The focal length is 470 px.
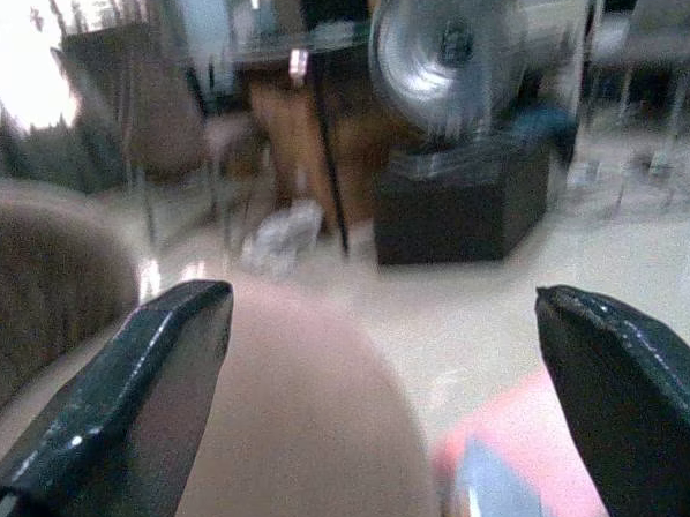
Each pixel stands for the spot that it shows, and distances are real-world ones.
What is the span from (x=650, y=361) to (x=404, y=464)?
433 mm

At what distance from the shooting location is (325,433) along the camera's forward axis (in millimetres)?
475

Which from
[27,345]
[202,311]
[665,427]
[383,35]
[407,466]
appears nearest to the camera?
[665,427]

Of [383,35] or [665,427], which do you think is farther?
[383,35]

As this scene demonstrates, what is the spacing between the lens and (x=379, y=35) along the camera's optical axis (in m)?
1.203

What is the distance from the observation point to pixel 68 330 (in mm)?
717

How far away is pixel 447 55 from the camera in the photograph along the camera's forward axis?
1.224 metres

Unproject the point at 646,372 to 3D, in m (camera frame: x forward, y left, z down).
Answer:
(0.068, -0.044, 0.016)

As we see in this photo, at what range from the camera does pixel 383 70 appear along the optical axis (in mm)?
1217

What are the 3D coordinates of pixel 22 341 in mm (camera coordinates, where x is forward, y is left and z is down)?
(663, 452, 116)

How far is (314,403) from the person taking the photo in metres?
0.509

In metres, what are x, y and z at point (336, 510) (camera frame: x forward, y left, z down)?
(0.415, 0.008, 0.221)

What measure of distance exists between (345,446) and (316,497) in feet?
0.188

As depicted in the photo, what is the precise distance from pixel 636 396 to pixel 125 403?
0.240 feet

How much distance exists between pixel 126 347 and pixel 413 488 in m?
0.437

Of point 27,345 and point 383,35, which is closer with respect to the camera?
point 27,345

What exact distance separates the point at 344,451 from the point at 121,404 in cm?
43.2

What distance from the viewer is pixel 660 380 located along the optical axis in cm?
6.6

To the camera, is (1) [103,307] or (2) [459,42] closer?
(1) [103,307]

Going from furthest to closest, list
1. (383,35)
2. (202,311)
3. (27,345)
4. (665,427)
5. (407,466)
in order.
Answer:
(383,35) → (27,345) → (407,466) → (202,311) → (665,427)

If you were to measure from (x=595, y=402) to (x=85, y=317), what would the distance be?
798 mm

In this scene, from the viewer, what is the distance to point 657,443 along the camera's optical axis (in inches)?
2.61

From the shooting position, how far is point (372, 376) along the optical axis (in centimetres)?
55.1
